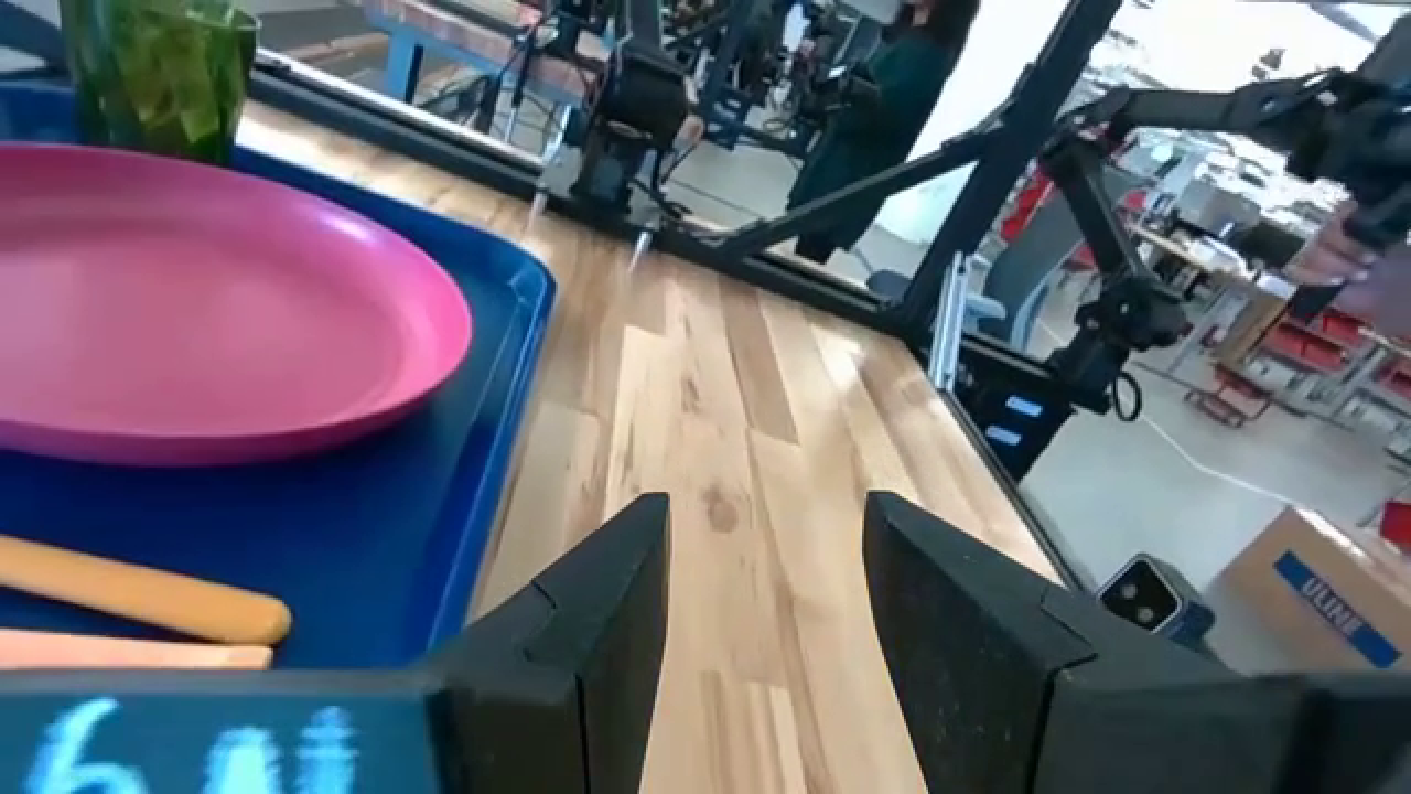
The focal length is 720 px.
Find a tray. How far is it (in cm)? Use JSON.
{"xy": [345, 530], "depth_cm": 28.2}
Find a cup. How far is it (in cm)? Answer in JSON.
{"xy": [159, 51], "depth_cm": 37.9}
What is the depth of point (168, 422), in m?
0.274
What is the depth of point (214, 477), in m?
0.278
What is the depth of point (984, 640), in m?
0.070
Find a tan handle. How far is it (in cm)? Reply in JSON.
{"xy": [208, 609], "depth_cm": 22.4}
